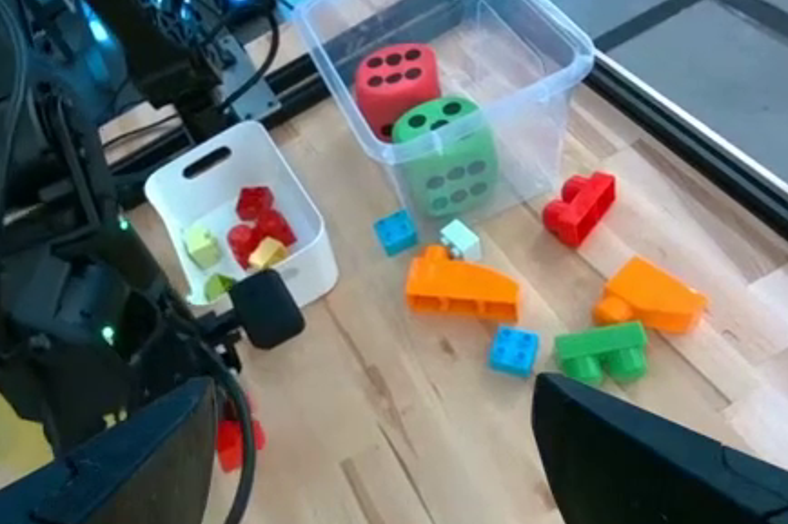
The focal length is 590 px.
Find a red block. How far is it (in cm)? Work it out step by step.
Position in the image: (574, 213)
Endpoints: (555, 234), (605, 174)
Span in the image = √((605 − 555)² + (234 − 174)²) = 78 px
Real span ≈ 6.8 cm
Distance from the camera = focal length × real span / span in the image = 590 × 6.8 / 78 = 51.4 cm
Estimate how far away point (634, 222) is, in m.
0.518
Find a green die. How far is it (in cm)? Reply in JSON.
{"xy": [453, 176], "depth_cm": 48.2}
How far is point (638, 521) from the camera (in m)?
0.077
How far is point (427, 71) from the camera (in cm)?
56.7
